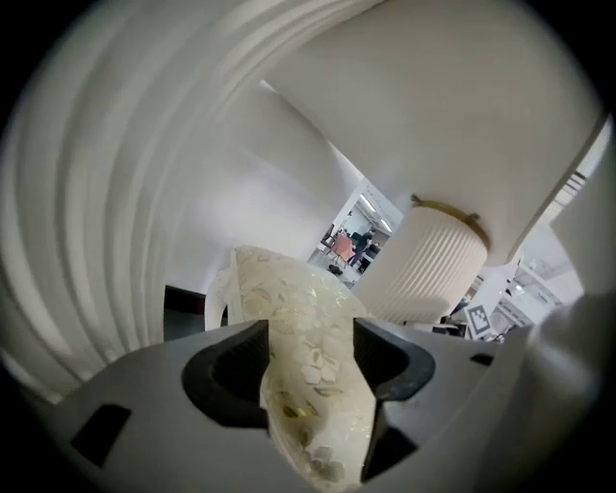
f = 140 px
How far is the spot at pixel (409,214) from the spot at pixel (399,228)? (Unit: centimetres) Answer in JSON. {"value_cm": 4.6}
distance from camera to the spot at pixel (409,214)? (Unit: centimetres) Answer in JSON. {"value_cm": 32.8}
Find the depth of the spot at pixel (392,242). (Unit: centimetres) Answer in JSON. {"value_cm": 34.3}
